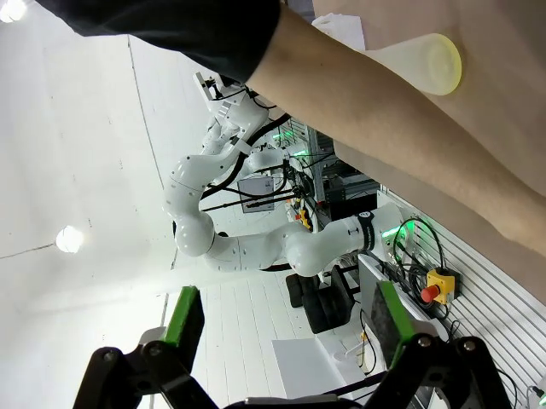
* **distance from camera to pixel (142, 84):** 3.933 m
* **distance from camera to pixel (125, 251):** 4.746 m
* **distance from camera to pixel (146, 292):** 3.816 m
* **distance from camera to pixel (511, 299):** 0.501 m
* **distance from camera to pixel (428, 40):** 0.427 m
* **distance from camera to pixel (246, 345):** 2.916 m
